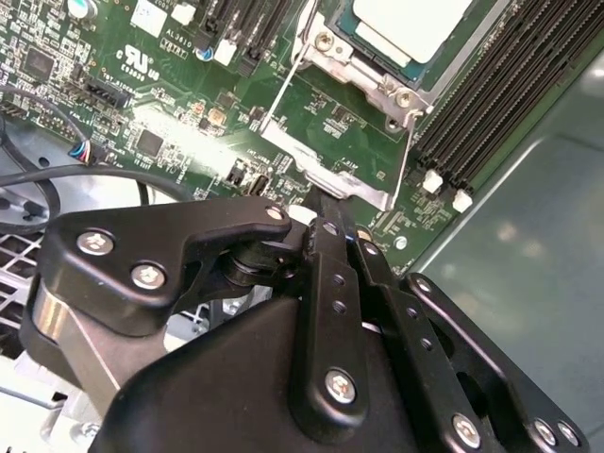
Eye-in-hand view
[request] Which has the larger distance to the camera, the point at (469, 61) or the point at (157, 289)?
[reply] the point at (469, 61)
[request] Which has the larger depth value, the point at (222, 220) or the point at (162, 185)?
[reply] the point at (162, 185)
[request] the camera and the point at (37, 19) more than 40cm apart?
[reply] no
